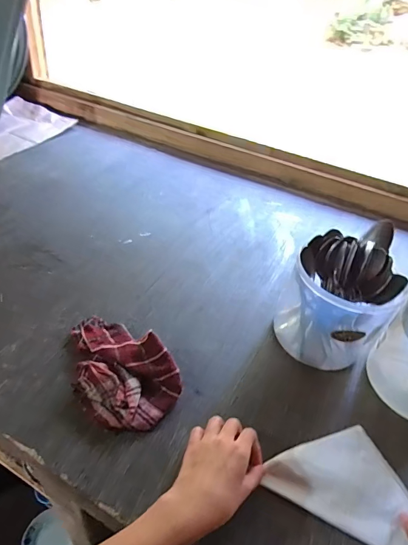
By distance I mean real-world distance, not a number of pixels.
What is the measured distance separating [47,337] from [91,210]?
337mm

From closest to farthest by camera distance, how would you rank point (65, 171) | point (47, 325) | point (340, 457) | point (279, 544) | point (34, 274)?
1. point (279, 544)
2. point (340, 457)
3. point (47, 325)
4. point (34, 274)
5. point (65, 171)

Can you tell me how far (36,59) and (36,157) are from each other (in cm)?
43.1

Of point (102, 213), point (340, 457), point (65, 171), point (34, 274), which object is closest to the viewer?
point (340, 457)

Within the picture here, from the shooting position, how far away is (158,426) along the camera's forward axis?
0.425 metres

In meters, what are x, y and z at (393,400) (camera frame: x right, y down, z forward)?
(0.254, 0.172, 0.496)

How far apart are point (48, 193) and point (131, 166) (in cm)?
23.2

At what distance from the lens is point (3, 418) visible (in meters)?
0.405

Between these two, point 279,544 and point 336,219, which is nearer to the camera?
point 279,544

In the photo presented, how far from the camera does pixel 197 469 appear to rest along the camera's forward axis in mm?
348

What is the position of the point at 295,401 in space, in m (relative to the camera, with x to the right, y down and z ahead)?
(0.121, 0.171, 0.480)

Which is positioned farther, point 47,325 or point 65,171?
point 65,171

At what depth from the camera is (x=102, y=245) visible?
2.216 feet

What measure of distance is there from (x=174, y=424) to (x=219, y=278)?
0.938 feet

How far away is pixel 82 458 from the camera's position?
0.387 metres

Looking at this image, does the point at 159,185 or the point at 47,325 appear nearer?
the point at 47,325

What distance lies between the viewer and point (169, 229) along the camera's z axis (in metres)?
0.744

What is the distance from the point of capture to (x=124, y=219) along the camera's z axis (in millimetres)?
749

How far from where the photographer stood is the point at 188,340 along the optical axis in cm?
53.3

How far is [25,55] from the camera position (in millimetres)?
1055

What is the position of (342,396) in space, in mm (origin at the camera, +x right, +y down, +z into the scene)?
(185, 167, 492)

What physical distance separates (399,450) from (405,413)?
5.3 centimetres

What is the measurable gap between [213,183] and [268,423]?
2.007ft
